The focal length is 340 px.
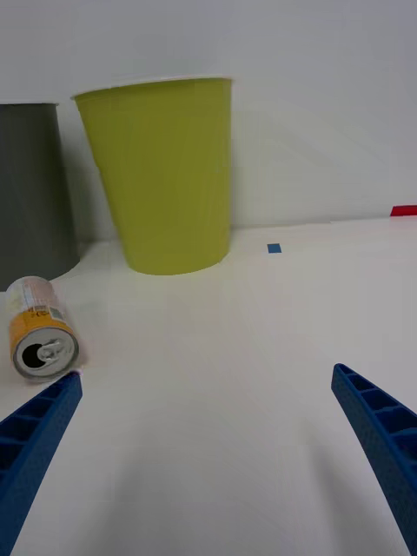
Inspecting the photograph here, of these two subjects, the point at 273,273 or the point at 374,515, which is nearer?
the point at 374,515

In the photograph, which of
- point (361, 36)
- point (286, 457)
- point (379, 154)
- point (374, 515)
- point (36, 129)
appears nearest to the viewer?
point (374, 515)

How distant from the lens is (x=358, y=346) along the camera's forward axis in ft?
0.960

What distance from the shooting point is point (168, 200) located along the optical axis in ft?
1.366

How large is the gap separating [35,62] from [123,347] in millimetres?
473

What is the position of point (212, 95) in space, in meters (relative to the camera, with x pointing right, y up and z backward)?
(0.006, 0.207, -0.383)

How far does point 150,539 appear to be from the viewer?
0.567ft

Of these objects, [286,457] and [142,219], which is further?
[142,219]

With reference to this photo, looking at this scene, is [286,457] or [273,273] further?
[273,273]

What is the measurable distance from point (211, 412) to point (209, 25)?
521mm

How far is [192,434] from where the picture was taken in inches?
8.98

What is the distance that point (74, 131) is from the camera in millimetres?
554

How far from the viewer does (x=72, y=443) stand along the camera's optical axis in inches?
9.06

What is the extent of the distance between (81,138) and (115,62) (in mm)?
127

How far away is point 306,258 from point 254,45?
323mm

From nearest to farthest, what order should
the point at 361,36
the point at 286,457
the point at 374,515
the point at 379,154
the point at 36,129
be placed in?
1. the point at 374,515
2. the point at 286,457
3. the point at 36,129
4. the point at 361,36
5. the point at 379,154

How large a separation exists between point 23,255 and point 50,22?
34.4 centimetres

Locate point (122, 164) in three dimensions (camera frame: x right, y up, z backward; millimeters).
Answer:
(-101, 135, -401)

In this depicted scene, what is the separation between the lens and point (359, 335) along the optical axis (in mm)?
306

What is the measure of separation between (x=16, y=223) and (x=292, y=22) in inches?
18.62

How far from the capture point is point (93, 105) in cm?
37.5

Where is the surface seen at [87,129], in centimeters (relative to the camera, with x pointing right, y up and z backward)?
(-14.6, 18.1, -41.1)

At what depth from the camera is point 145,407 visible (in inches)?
9.99
